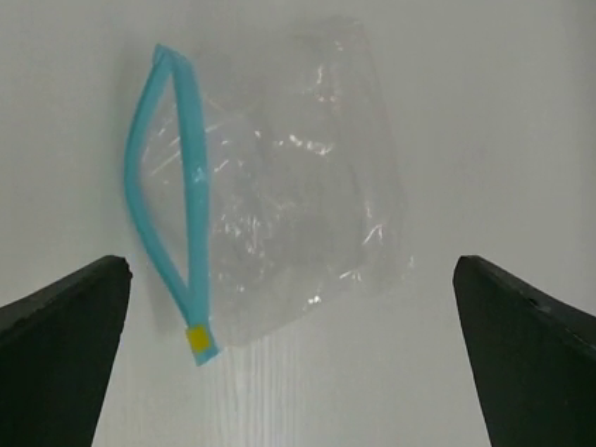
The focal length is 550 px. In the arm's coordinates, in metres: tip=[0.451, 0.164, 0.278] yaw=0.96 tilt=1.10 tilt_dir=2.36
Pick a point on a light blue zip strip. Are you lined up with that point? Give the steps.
Light blue zip strip: at (193, 298)
Where the gripper would land if it went straight down: (184, 286)
Error right in the picture ≈ 0.007 m
Error up in the picture ≈ -0.008 m
Picture right, in the arm's axes = (cos(yaw), sin(yaw)) = (cos(0.96), sin(0.96)) = (0.574, 0.819)
Picture up, in the arm's axes = (-sin(yaw), cos(yaw)) = (-0.819, 0.574)
Move = error right * picture right + error up * picture up = 0.007 * (0.574, 0.819) + (-0.008) * (-0.819, 0.574) = (0.011, 0.001) m
Target = tip + move = (0.451, 0.164) + (0.011, 0.001) = (0.462, 0.165) m
Distance to move = sqrt(0.011^2 + 0.001^2) = 0.011 m
Lined up (within 0.02 m)? 0.011 < 0.02, so yes
